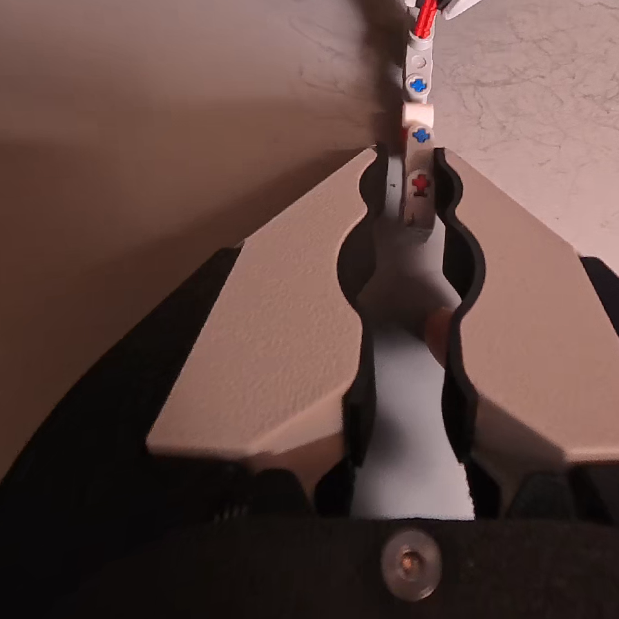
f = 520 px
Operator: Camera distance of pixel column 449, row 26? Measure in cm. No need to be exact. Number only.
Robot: 15
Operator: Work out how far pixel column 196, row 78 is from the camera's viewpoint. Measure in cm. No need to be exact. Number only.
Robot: 15
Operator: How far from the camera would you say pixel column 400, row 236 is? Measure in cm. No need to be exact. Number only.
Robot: 15
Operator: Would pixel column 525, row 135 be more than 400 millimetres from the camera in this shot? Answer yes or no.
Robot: No
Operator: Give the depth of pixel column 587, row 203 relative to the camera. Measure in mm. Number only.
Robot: 146
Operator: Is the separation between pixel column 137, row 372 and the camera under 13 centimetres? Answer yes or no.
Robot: Yes
